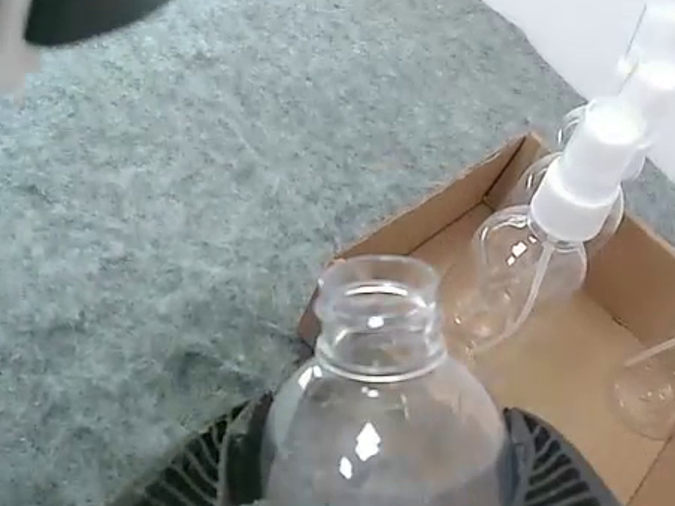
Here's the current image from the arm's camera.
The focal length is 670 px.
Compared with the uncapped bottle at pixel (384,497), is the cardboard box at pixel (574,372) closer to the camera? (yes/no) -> no
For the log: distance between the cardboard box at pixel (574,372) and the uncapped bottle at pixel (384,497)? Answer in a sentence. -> Between the cardboard box at pixel (574,372) and the uncapped bottle at pixel (384,497), the distance is 274 millimetres.
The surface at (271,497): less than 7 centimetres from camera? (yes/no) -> no
